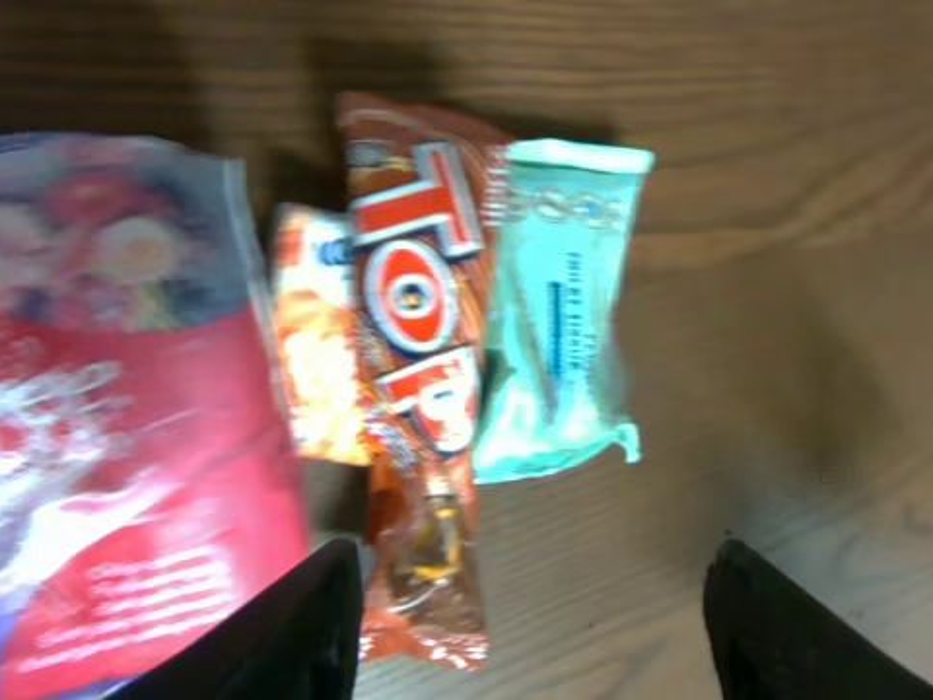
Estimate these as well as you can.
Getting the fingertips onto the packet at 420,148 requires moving 30 mm to the left, 45 mm up and 113 mm forward.
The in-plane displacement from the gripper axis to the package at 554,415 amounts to 10 mm to the right and 46 mm down.
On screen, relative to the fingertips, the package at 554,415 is higher.
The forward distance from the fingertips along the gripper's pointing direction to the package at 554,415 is 119 mm.
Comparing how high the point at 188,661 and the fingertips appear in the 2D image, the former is lower.
